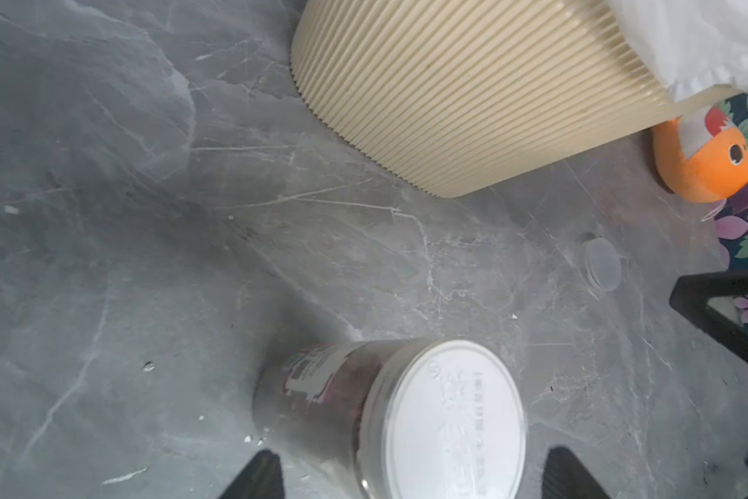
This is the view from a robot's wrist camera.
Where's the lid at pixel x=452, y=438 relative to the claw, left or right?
Right
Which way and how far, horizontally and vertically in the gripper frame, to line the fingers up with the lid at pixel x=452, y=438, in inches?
Right by 0.4 inches, then down by 1.5 inches
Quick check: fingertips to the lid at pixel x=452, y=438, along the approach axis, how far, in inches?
1.5 inches
